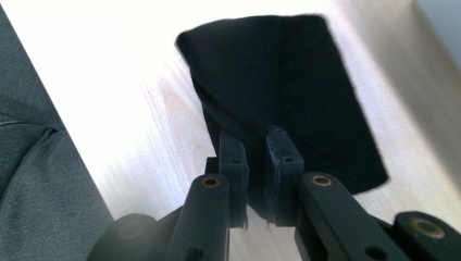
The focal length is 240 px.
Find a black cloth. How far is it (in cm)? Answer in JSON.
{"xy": [271, 79], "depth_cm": 11.1}
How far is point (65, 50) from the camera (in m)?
0.154
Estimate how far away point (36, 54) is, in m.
0.157
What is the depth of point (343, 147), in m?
0.114
